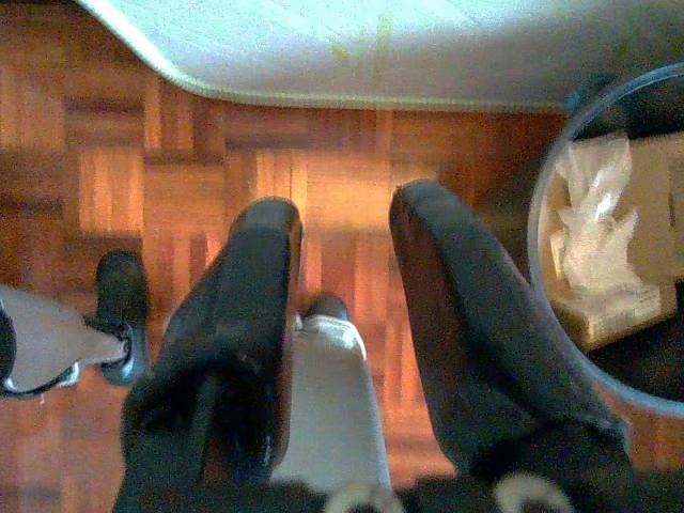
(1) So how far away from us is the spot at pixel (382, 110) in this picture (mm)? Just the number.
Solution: 635
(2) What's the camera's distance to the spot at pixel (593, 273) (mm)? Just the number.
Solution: 495
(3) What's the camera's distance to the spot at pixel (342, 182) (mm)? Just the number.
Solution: 644
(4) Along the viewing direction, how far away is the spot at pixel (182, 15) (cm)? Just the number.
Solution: 42.5
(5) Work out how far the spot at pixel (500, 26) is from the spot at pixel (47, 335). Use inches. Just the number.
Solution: 20.8
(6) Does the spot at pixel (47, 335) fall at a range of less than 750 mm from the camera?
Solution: Yes
